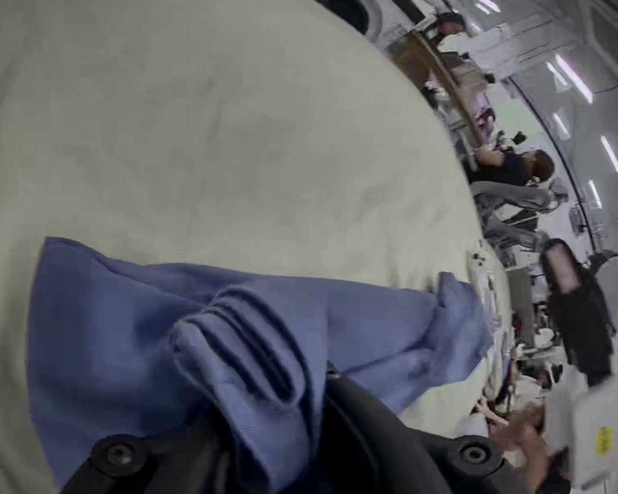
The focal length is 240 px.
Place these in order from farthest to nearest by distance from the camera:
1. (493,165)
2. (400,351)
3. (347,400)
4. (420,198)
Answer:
(493,165), (420,198), (400,351), (347,400)

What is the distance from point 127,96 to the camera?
0.097 meters

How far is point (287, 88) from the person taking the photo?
7.77 inches

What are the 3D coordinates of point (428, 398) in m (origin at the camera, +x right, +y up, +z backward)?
(0.149, -0.184, -0.232)

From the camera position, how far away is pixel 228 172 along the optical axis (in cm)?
13.4

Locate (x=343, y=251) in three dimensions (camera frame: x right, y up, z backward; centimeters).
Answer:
(2.7, -0.3, -18.4)

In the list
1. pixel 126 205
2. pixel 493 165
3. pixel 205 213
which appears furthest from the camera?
pixel 493 165

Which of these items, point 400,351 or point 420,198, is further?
point 420,198

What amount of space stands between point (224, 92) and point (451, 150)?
0.975 metres

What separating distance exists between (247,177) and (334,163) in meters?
0.096

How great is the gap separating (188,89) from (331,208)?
0.457 feet

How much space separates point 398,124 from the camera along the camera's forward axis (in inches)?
15.39

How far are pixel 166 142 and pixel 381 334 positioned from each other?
183 millimetres

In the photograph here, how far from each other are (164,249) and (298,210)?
0.092m

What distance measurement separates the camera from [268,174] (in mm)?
154

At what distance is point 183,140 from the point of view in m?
0.118

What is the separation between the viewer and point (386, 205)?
0.832 feet

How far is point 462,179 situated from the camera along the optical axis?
80.5 centimetres

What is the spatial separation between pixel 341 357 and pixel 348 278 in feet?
0.211

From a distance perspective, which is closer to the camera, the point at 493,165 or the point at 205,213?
the point at 205,213

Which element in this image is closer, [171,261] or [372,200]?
[171,261]

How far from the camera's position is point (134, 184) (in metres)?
0.095

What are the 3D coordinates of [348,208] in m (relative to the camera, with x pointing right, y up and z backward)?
(0.034, 0.033, -0.204)
